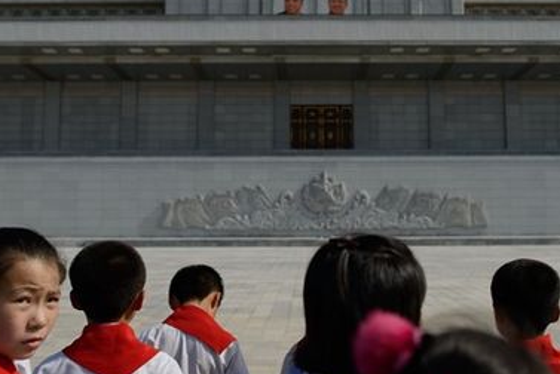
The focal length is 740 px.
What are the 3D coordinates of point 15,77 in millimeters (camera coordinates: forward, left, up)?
(27519, 9678, 4034)

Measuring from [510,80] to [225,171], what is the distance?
11662mm

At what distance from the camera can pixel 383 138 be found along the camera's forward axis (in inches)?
1071

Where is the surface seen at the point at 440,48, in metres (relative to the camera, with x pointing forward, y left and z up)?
(23.84, -5.27, 4.56)

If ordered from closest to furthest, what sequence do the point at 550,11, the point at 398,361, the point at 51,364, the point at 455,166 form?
the point at 398,361
the point at 51,364
the point at 455,166
the point at 550,11

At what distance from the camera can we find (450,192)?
22.6 meters

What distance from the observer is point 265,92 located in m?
27.6

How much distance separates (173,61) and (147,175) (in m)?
4.40

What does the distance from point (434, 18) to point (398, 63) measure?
7.09 feet

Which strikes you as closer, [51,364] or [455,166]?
[51,364]

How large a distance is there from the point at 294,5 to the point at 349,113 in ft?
17.2

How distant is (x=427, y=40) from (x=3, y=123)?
15991mm

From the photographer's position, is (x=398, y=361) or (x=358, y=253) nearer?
(x=398, y=361)

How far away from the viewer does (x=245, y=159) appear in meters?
22.9

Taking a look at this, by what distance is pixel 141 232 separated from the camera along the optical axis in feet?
75.3

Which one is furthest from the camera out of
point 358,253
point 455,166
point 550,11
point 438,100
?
point 550,11

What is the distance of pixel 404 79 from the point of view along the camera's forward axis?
89.2ft

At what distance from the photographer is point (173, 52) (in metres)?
24.6

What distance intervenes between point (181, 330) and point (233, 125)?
24.4 meters

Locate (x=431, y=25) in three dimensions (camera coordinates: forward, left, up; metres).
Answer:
(23.48, -4.91, 5.22)

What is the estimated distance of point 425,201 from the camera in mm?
22478

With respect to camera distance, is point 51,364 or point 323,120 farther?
point 323,120

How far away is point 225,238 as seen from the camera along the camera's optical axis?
2240cm
